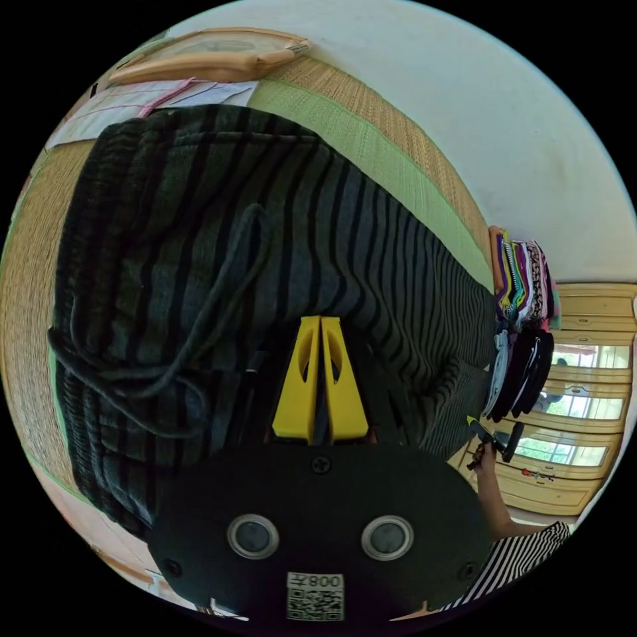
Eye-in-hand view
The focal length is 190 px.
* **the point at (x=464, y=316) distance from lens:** 35.8 cm.
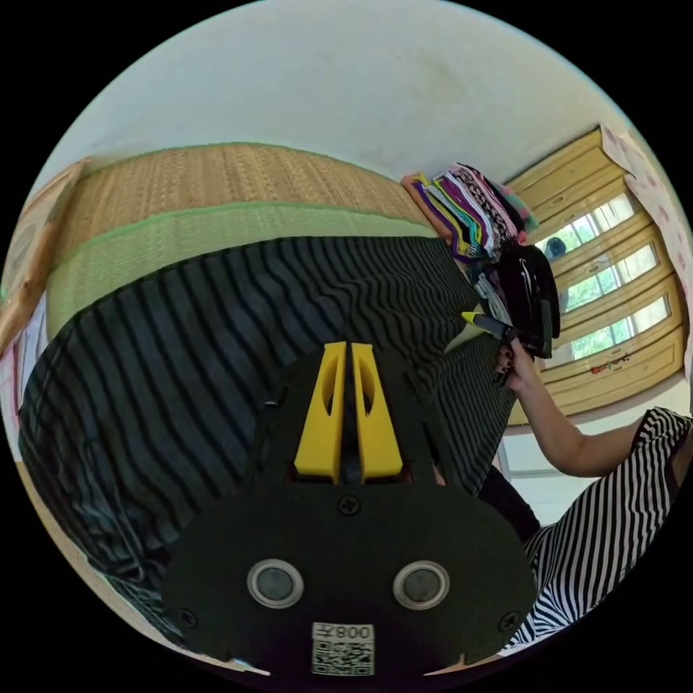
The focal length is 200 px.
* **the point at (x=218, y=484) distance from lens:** 13.2 cm.
